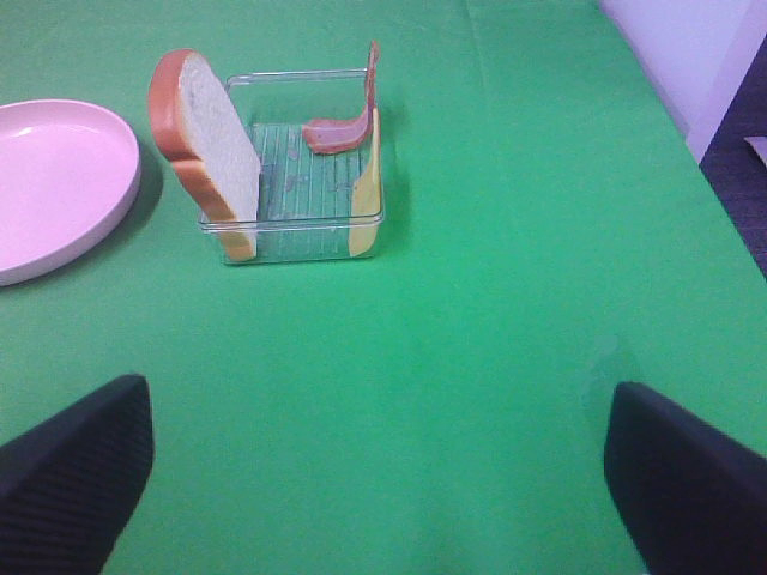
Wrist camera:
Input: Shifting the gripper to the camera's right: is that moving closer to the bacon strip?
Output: no
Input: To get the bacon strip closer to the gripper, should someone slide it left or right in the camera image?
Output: right
